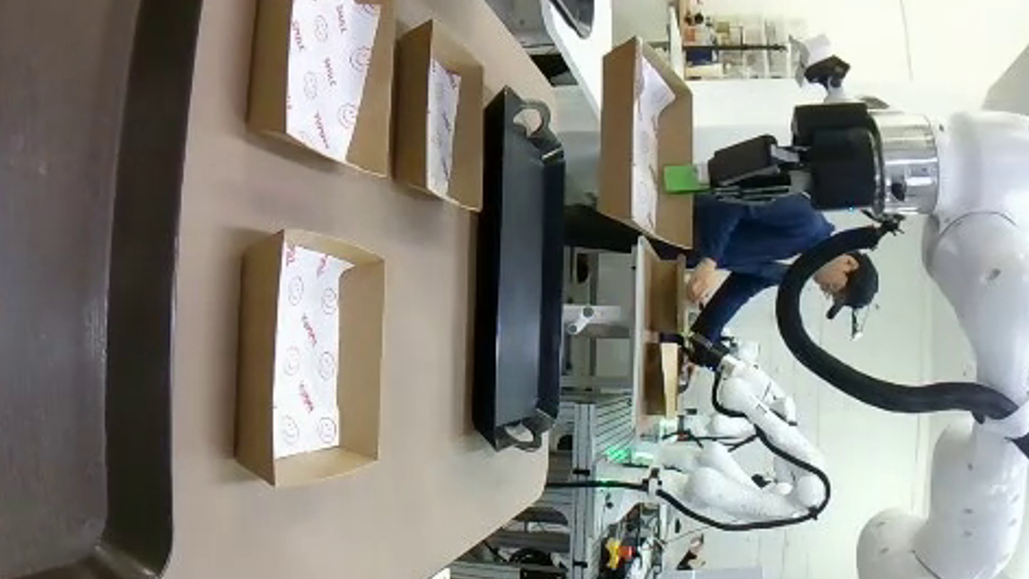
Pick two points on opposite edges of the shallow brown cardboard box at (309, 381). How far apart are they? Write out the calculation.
Physical span ≈ 15.9 cm
Opposite edges: (305, 482), (315, 233)
Span in the image = √((315 − 305)² + (482 − 233)²) = 249 px
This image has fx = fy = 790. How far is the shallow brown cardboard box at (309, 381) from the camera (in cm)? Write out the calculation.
Depth = focal length × physical span / span in the image = 790 × 15.9 / 249 = 50.4 cm
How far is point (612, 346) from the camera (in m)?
2.59
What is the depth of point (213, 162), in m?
0.40
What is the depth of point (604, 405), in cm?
256.5
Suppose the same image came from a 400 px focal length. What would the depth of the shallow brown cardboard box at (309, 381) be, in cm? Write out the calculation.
Depth = focal length × physical span / span in the image = 400 × 15.9 / 249 = 25.5 cm
